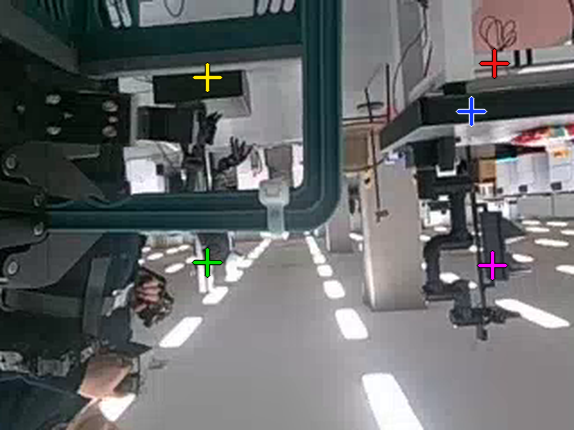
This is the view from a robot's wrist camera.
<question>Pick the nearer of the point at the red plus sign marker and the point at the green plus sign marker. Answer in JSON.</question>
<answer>{"result": "point at the red plus sign marker"}</answer>
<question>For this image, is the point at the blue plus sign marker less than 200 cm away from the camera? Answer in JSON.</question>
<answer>{"result": true}</answer>
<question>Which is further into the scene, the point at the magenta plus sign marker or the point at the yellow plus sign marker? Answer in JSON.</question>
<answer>{"result": "point at the magenta plus sign marker"}</answer>
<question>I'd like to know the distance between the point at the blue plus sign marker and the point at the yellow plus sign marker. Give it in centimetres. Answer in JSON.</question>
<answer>{"result_cm": 165}</answer>
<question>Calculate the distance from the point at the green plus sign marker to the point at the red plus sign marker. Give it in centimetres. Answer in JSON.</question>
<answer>{"result_cm": 195}</answer>
